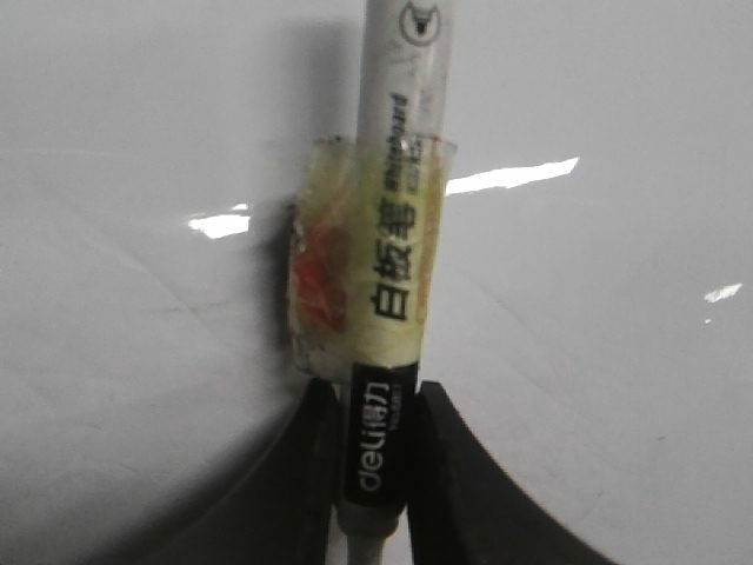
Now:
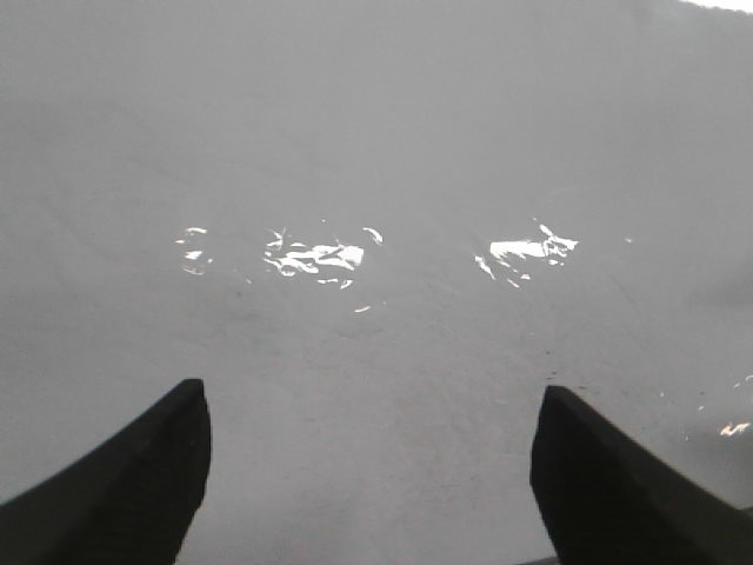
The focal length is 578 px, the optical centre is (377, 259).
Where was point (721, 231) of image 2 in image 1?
[682, 140]
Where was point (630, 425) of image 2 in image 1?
[553, 507]
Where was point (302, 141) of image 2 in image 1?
out of view
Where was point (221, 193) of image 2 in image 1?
out of view
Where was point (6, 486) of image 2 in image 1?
out of view
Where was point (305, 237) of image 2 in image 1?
out of view
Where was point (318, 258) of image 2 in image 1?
out of view
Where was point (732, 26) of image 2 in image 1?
out of view
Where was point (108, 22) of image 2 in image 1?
out of view
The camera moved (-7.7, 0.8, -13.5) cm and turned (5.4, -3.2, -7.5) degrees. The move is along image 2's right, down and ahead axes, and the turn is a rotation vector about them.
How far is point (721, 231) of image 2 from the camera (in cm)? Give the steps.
In image 1: (682, 140)
Lens distortion: small
Without the rotation = (682, 140) rotated by (-5.4, 3.2, 7.5) degrees = (730, 236)
Parallax in x = 730 - 721 = 9 px, too small to triangulate
Estimated depth ≈ 29.4 cm
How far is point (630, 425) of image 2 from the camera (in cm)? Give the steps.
In image 1: (553, 507)
Lens distortion: small
Without the rotation = (553, 507) rotated by (-5.4, 3.2, 7.5) degrees = (558, 604)
Parallax in y = 604 - 425 = 179 px
Pixels from centre = 604 - 259 = 345 px
Depth = (focal length · move down - pixels from centre · move ahead) / parallax = (578 · 0.8 - 345 · (-13.5)) / 179 = (462.4 - (-4657.5)) / 179 = 5119.9 / 179 = 28.6 cm
